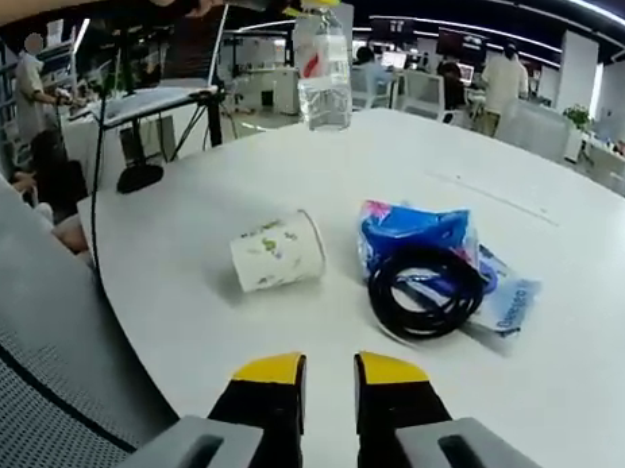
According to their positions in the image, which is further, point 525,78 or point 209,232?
point 525,78

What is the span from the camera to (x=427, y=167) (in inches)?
22.36

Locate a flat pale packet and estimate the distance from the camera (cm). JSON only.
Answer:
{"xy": [509, 300], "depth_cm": 23.6}

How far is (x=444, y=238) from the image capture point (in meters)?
0.293

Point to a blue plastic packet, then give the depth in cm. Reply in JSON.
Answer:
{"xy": [417, 231], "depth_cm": 29.8}

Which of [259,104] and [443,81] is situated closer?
[443,81]

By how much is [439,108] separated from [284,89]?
8.544ft

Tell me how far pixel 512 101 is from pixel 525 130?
0.636 ft

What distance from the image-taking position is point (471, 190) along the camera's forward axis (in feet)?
1.590

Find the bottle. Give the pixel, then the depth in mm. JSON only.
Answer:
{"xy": [321, 50], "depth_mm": 258}

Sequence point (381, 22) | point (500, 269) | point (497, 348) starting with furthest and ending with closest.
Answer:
point (381, 22), point (500, 269), point (497, 348)

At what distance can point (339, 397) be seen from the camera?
0.189 m

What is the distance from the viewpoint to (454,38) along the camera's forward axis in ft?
8.047

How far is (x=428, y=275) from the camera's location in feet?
0.911

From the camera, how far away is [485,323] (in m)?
0.220

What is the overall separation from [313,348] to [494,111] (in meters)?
2.837

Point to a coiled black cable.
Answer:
(424, 293)

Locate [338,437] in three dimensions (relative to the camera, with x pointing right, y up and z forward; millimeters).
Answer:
(16, -143, 162)

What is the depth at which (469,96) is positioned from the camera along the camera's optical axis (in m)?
2.529

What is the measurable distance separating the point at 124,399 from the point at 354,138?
73.0 cm

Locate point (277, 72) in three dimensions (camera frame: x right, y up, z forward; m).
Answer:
(-0.579, 2.566, 3.981)
